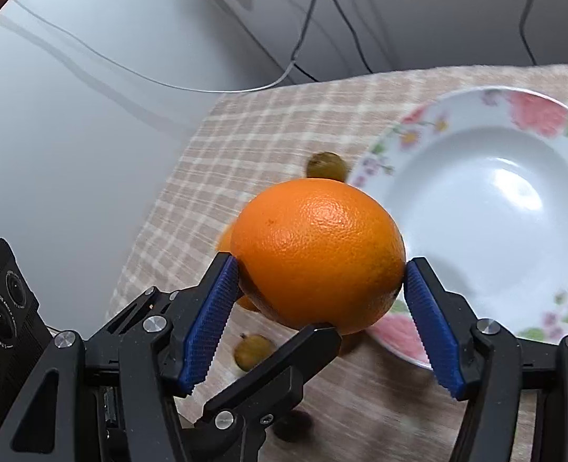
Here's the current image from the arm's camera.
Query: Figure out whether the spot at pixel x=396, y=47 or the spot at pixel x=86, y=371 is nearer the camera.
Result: the spot at pixel x=86, y=371
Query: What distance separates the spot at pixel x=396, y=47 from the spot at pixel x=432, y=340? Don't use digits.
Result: forty-six centimetres
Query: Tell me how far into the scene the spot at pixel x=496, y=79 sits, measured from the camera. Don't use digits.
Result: twenty centimetres
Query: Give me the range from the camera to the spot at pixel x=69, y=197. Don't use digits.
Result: forty centimetres
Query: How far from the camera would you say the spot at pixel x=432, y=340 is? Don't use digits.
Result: eight centimetres
